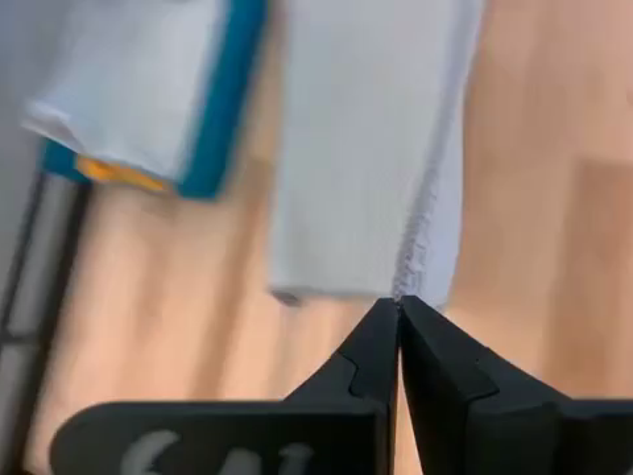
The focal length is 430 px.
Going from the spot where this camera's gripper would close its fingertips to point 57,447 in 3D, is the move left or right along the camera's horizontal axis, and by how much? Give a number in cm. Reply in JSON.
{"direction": "left", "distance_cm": 4.2}

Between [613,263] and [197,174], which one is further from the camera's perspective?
[197,174]

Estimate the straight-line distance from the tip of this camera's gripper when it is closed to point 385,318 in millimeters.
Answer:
20

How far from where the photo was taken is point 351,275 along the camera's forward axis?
14.39 inches

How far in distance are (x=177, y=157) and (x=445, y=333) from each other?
1.292ft

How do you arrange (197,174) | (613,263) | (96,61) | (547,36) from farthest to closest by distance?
(96,61) > (197,174) > (547,36) > (613,263)

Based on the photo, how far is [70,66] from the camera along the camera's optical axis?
45.7cm

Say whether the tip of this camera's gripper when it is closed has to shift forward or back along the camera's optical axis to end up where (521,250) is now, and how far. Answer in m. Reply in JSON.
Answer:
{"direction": "forward", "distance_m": 0.212}

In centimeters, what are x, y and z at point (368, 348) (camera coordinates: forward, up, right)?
(7.4, -2.0, 0.9)

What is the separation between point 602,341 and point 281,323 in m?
0.260

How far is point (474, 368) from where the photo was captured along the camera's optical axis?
65mm

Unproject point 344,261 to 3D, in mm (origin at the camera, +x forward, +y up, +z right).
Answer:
(370, -21, 25)

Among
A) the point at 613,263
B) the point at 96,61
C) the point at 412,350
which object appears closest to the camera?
the point at 412,350

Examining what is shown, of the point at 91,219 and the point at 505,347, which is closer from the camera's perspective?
the point at 505,347

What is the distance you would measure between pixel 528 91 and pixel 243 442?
0.376 meters

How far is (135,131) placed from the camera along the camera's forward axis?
0.450 metres

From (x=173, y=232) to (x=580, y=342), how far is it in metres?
0.390

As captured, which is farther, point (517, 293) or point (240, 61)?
point (240, 61)

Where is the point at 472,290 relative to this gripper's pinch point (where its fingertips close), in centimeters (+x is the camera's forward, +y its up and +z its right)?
(22.3, -2.2, 10.5)

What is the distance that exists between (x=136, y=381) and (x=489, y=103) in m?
0.432

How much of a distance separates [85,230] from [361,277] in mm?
342

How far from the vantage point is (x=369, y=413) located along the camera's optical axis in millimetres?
34

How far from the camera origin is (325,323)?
14.85 inches

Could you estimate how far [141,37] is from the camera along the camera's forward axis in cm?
47.2

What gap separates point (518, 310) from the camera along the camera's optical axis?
314mm

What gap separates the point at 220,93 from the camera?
41.3 cm

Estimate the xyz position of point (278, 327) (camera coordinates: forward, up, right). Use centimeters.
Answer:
(39.5, -8.3, -3.3)
